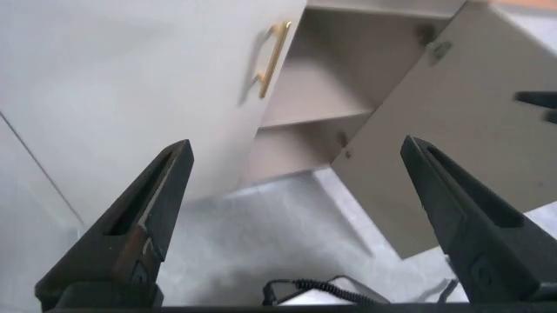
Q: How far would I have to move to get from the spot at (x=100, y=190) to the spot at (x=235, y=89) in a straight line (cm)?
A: 34.0cm.
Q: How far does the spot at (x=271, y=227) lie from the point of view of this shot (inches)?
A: 37.6in.
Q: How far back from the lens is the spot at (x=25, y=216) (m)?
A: 0.439m.
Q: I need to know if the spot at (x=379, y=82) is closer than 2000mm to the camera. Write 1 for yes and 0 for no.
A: 1
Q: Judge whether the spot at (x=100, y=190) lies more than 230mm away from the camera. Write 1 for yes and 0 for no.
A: 1
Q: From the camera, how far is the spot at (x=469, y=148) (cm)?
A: 61.7cm.
